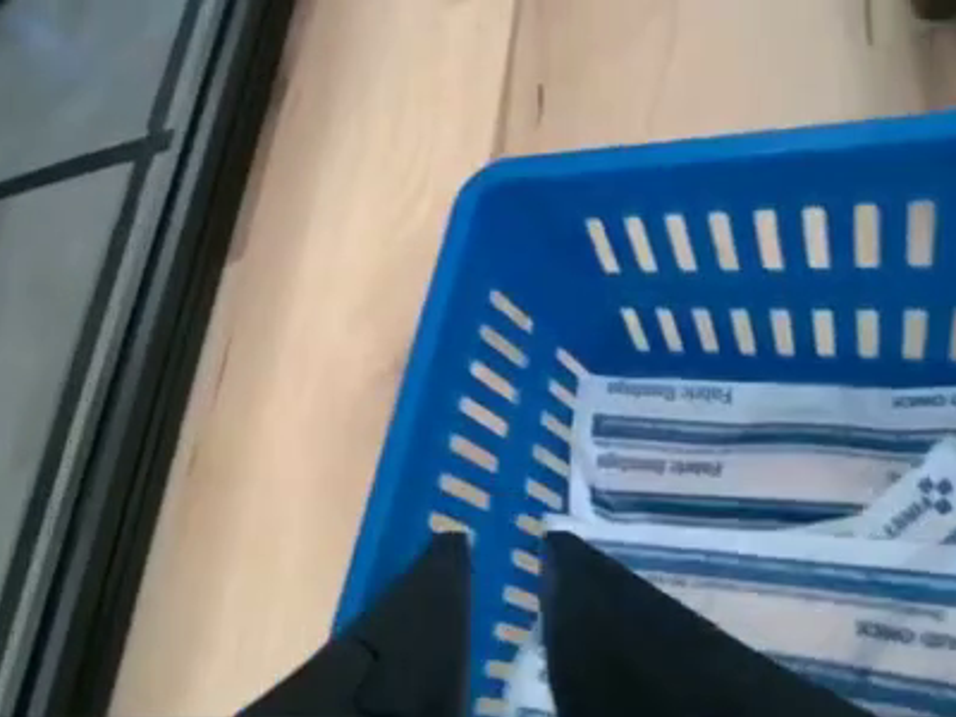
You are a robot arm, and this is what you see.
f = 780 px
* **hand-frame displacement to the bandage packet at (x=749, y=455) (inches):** 1.9 to the right, 0.1 up, 1.5 forward
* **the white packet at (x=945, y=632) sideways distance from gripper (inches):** 2.7 to the right
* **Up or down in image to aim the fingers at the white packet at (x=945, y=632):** down
